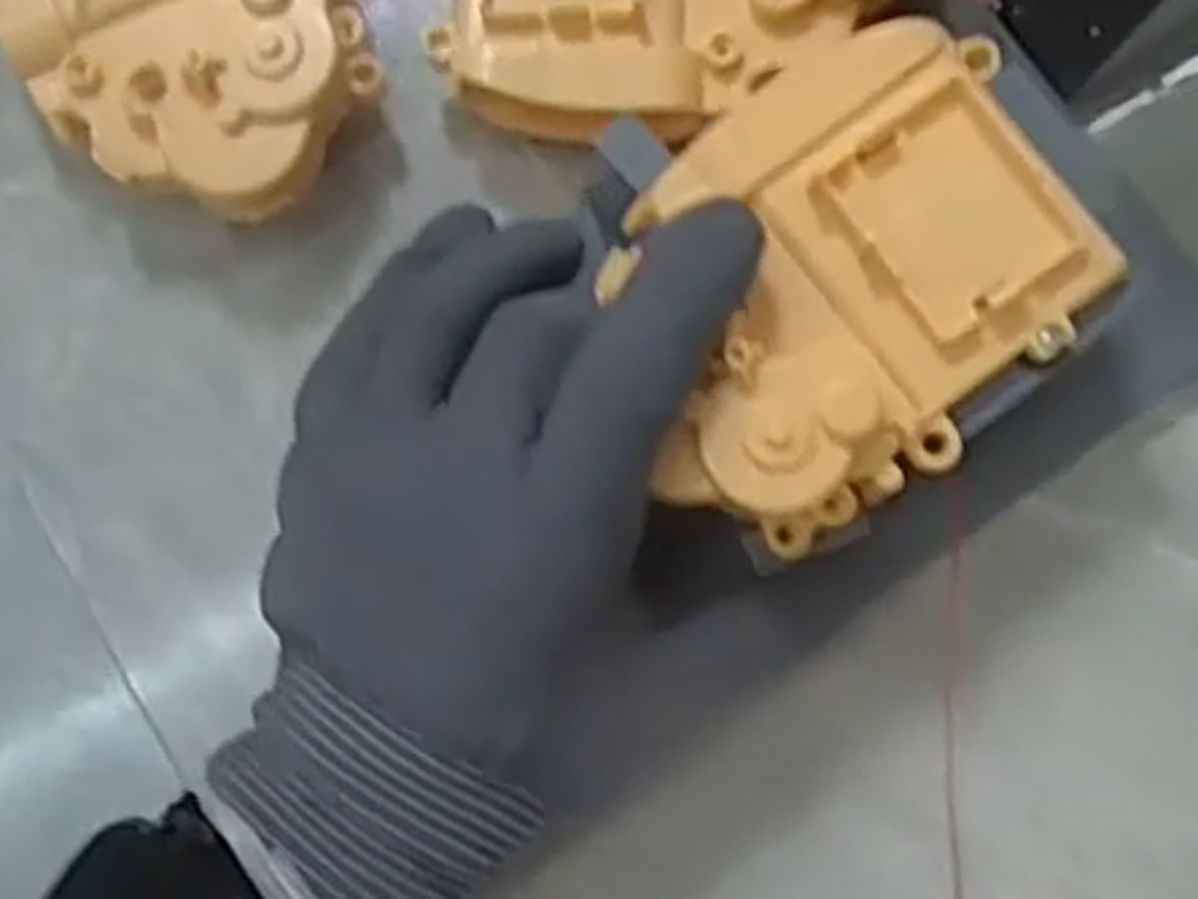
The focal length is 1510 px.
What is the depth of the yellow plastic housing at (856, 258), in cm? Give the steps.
Endpoints: (651, 483), (1091, 213)
Real span: about 9.6 cm
Apparent span = sqrt((1091 - 651)^2 + (483 - 213)^2) = 516 px
Depth = focal length * real span / apparent span = 1510 * 9.6 / 516 = 28.1 cm
